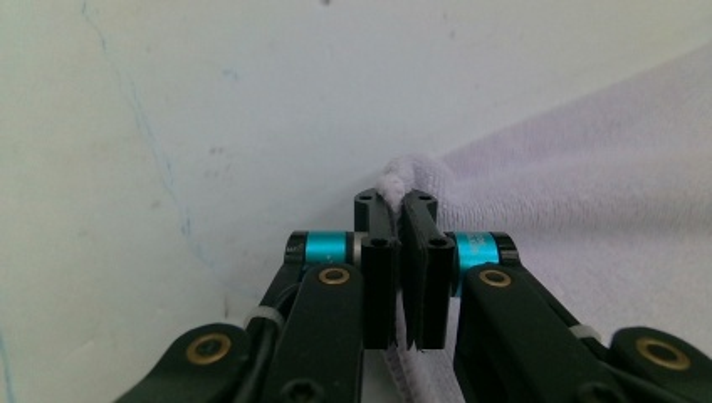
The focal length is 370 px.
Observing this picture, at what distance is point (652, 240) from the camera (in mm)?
110

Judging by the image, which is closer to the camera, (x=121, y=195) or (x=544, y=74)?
(x=121, y=195)

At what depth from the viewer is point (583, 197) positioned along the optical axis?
11.3 centimetres

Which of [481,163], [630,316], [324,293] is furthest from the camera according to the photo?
[481,163]

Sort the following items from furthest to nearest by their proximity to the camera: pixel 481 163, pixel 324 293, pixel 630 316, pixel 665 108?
pixel 665 108 > pixel 481 163 > pixel 630 316 > pixel 324 293

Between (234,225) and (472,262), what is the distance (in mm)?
73

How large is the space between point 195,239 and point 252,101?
2.18 inches

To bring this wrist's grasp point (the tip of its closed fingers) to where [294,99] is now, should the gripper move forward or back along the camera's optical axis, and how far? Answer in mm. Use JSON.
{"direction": "forward", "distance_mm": 24}

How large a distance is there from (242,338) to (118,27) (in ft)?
0.489

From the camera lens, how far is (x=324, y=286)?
0.226 feet

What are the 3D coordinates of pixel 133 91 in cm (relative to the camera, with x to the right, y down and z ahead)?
(-8.2, -4.1, 13.3)

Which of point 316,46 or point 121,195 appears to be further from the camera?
point 316,46

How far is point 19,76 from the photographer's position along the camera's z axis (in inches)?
5.19

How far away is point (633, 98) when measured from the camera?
0.149 meters

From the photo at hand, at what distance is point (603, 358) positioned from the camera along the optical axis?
5.9cm

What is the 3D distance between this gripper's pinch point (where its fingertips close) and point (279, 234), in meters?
0.034

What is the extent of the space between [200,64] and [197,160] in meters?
0.044

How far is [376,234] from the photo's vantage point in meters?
0.084

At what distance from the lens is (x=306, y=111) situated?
0.135m

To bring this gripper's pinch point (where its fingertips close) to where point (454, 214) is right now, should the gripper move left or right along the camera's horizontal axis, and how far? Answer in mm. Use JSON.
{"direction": "right", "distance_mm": 20}

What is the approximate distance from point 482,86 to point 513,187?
54mm

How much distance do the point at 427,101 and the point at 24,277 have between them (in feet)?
0.466

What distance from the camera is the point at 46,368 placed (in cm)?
9.4

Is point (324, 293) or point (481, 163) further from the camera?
point (481, 163)

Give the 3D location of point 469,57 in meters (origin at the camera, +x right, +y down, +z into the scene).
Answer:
(0.048, -0.061, 0.155)

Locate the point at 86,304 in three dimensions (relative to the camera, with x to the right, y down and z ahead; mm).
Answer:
(-75, 29, 101)

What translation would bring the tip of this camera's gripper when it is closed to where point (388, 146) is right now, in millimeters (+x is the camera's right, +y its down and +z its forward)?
(2, -27, 18)
